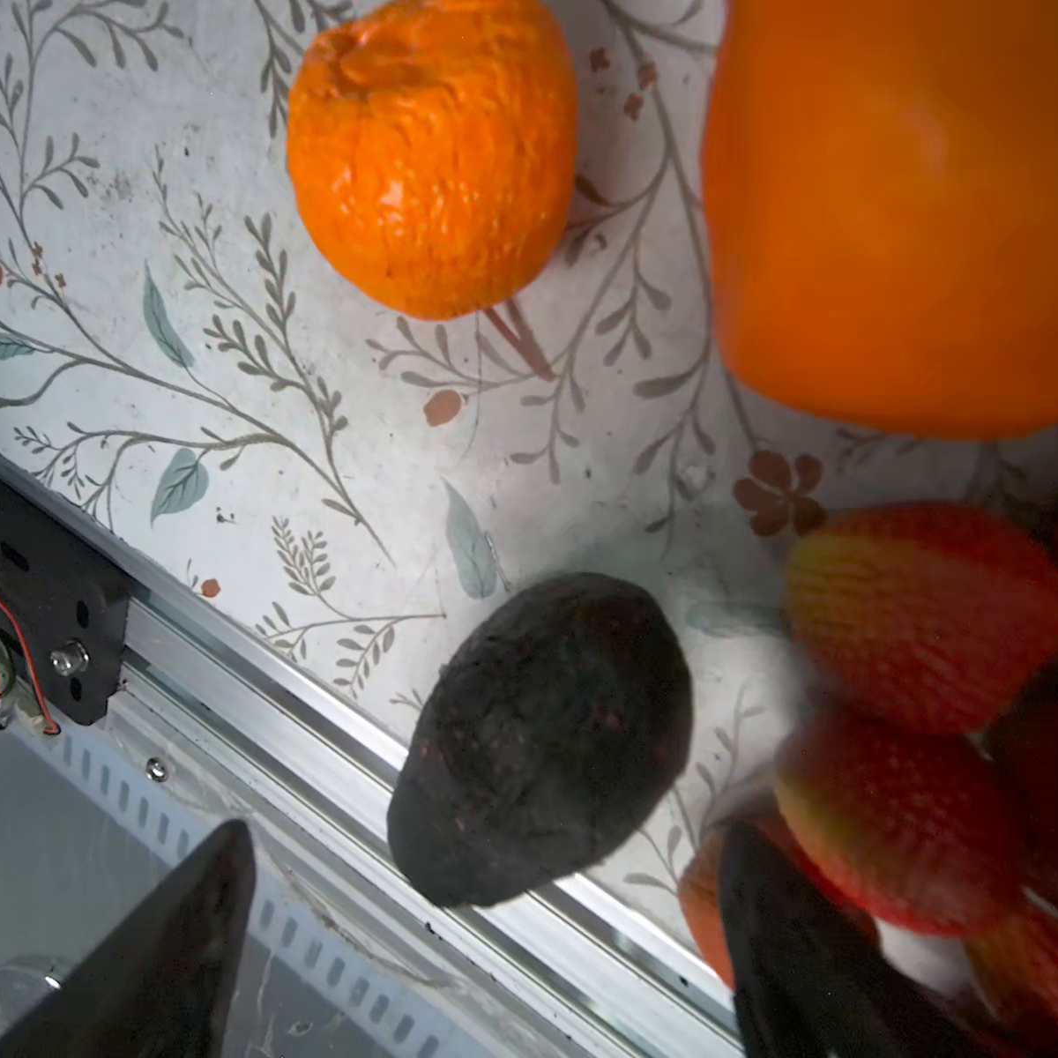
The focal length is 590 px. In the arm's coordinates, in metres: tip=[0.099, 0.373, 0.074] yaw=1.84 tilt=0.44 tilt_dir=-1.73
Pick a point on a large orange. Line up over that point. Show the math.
Large orange: pixel (1028, 201)
Going straight down, the gripper lands at: (511, 796)
Offset right in the picture ~ 0.050 m
Offset up in the picture ~ 0.085 m
Picture right, in the arm's axes = (cos(yaw), sin(yaw)) = (cos(1.84), sin(1.84)) = (-0.266, 0.964)
Picture up, in the arm's axes = (-sin(yaw), cos(yaw)) = (-0.964, -0.266)
Move = offset right * picture right + offset up * picture up = 0.050 * (-0.266, 0.964) + 0.085 * (-0.964, -0.266) = (-0.095, 0.026) m
Goal = tip + move = (0.099, 0.373) + (-0.095, 0.026) = (0.004, 0.399) m
Length of the move = sqrt((-0.095)**2 + 0.026**2) = 0.098 m
Lined up to begin with (within 0.02 m)? 0.098 >= 0.02, so no
